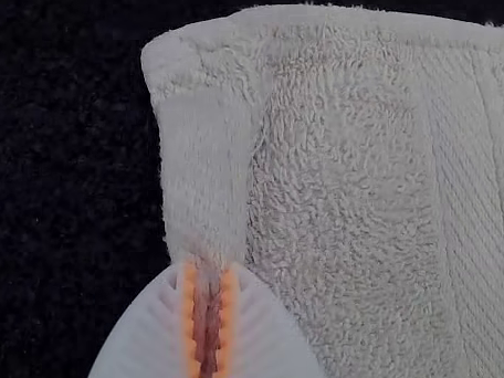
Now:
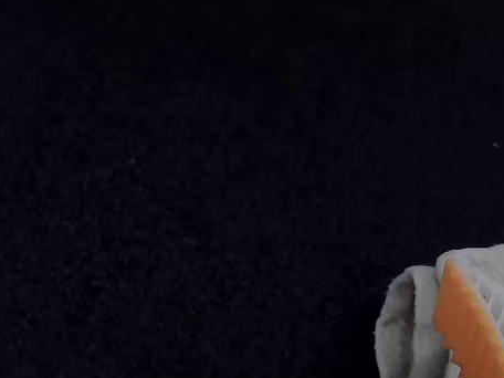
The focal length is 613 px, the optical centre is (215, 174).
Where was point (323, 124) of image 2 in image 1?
out of view
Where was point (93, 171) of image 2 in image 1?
out of view
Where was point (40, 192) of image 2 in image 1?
out of view
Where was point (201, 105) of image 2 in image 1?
out of view
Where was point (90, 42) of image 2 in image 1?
out of view
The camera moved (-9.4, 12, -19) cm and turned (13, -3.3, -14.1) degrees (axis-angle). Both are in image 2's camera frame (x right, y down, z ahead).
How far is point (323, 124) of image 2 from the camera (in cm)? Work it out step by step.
Same point in image 1: out of view, so can't triangulate
Depth by eye ≈ 26.1 cm
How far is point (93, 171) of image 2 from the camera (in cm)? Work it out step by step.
Same point in image 1: out of view, so can't triangulate
Depth by eye ≈ 23.6 cm
